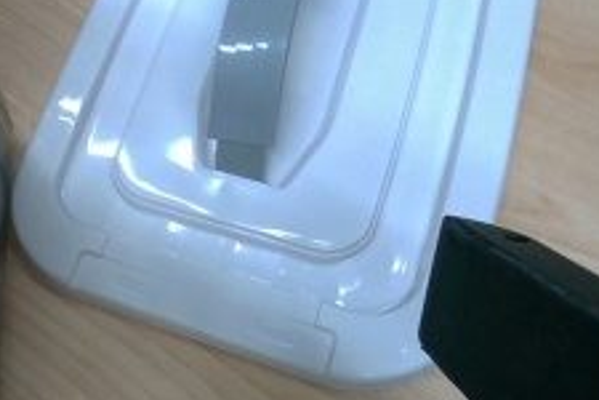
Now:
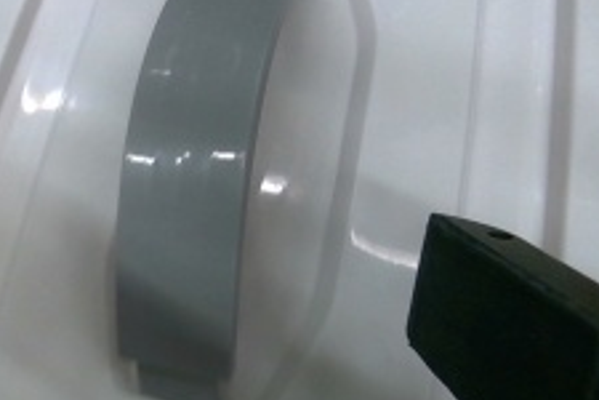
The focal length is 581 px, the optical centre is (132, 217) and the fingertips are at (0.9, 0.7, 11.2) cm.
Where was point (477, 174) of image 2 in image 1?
[426, 69]
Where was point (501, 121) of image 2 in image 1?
[443, 40]
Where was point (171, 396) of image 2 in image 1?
[234, 162]
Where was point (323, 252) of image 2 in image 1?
[324, 115]
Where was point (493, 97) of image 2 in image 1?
[440, 29]
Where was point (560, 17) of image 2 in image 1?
out of view
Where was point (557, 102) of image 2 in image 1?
[477, 34]
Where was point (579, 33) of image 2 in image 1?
out of view
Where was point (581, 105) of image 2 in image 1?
[491, 33]
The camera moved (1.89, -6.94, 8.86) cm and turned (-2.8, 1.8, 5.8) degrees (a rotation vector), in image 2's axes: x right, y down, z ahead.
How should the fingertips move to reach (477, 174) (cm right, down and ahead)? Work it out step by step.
Same point in image 1: (426, 69)
Lens distortion: small
Corrected for the turn = (426, 69) rotated by (2.8, -1.8, -5.8) degrees = (390, 13)
Disparity in y = 13 - 174 = -161 px
Pixels from centre = 13 - 217 = -204 px
Depth = (focal length * move down - pixels from centre * move ahead) / disparity = (581 * (-6.94) - (-204) * 8.86) / (-161) = (-4032.14 - (-1807.44)) / (-161) = -2224.7 / (-161) = 13.8 cm
Right of the camera = (x - centre x) * depth / focal length = (477 - 132) * 13.8 / 581 = 8.2 cm
Down from the camera = (y - centre y) * depth / focal length = (174 - 217) * 13.8 / 581 = -1.0 cm
From the fingertips = (right, down, depth) - fingertips = (8.2, -1.0, 13.8) - (0.9, 0.7, 11.2) = (7.3, -1.7, 2.6) cm
Between the fingers? no
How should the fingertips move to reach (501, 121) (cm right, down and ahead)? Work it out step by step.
Same point in image 1: (443, 40)
Lens distortion: small
Corrected for the turn = (443, 40) rotated by (2.8, -1.8, -5.8) degrees = (404, -18)
Disparity in y = -18 - 121 = -139 px
Pixels from centre = -18 - 217 = -235 px
Depth = (focal length * move down - pixels from centre * move ahead) / disparity = (581 * (-6.94) - (-235) * 8.86) / (-139) = (-4032.14 - (-2082.1)) / (-139) = -1950.04 / (-139) = 14.0 cm
Right of the camera = (x - centre x) * depth / focal length = (501 - 132) * 14.0 / 581 = 8.9 cm
Down from the camera = (y - centre y) * depth / focal length = (121 - 217) * 14.0 / 581 = -2.3 cm
From the fingertips = (right, down, depth) - fingertips = (8.9, -2.3, 14.0) - (0.9, 0.7, 11.2) = (8.0, -3.0, 2.8) cm
Between the fingers? no
